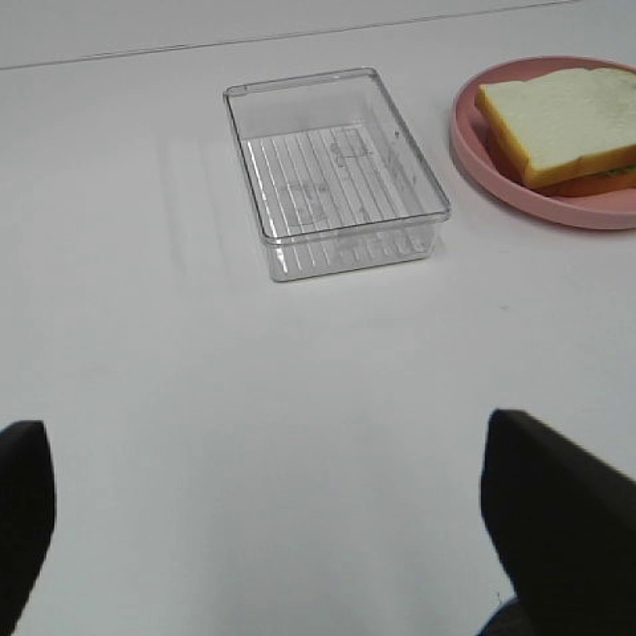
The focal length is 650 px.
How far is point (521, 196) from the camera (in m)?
0.498
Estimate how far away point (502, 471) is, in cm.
11.2
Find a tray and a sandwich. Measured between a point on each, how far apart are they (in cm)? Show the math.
Tray: at (334, 172), depth ≈ 55.4 cm
Sandwich: at (578, 127), depth ≈ 50.4 cm
Gap in the image plane ≈ 18.2 cm
Depth gap = 55.4 - 50.4 = 5.0 cm
Distance = √(gap in the image plane² + depth gap²) = √(18.2² + 5.0²) = 18.9 cm
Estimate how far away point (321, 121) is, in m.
0.590
